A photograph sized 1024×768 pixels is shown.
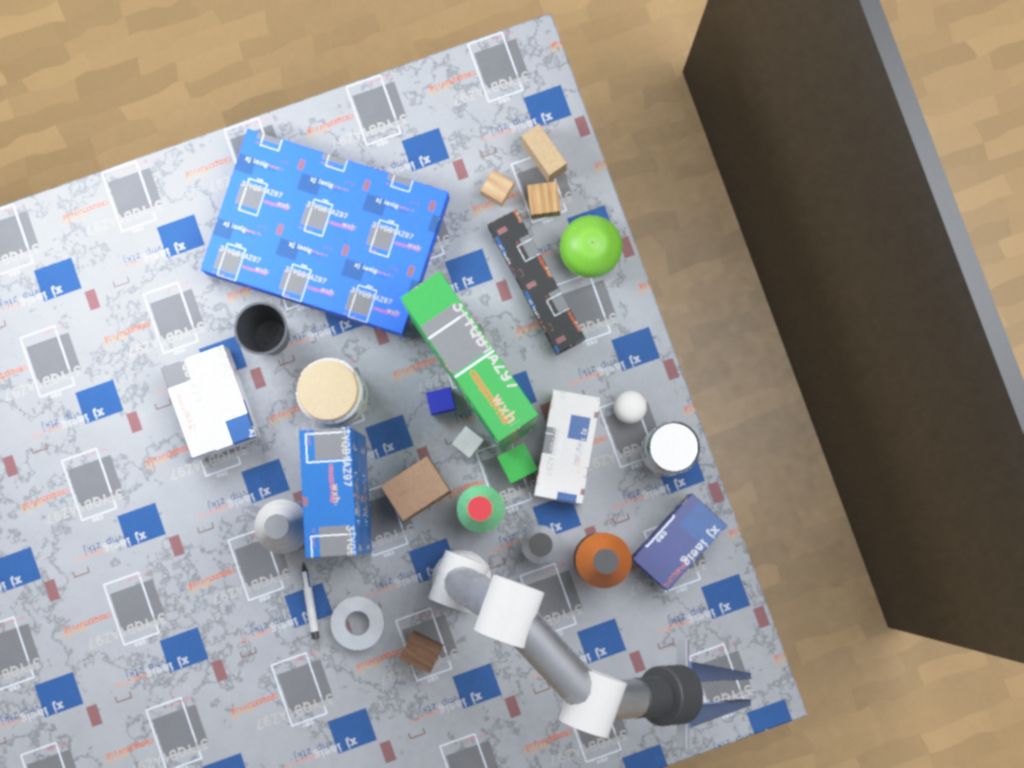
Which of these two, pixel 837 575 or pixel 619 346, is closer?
pixel 619 346

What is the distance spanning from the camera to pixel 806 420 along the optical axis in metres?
3.217

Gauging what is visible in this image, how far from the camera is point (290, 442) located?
249.4cm

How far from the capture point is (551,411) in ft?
7.950

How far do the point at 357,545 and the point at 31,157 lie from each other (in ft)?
4.316

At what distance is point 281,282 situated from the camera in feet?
8.063

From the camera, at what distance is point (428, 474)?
7.857 ft

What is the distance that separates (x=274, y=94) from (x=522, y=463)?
109.3 cm

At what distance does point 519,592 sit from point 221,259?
698mm

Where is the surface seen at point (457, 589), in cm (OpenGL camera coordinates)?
(-6.4, -24.1, -223.4)

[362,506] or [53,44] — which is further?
[53,44]

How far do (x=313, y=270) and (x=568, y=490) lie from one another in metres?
0.435

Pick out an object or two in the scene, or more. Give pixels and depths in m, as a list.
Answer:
- box (678, 541): 2.406 m

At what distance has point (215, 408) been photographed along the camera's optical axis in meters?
2.444

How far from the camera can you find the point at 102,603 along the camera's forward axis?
8.134 ft

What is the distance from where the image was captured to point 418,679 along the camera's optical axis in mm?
2470

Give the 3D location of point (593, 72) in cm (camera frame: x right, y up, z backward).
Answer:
(14.0, 53.4, -326.4)
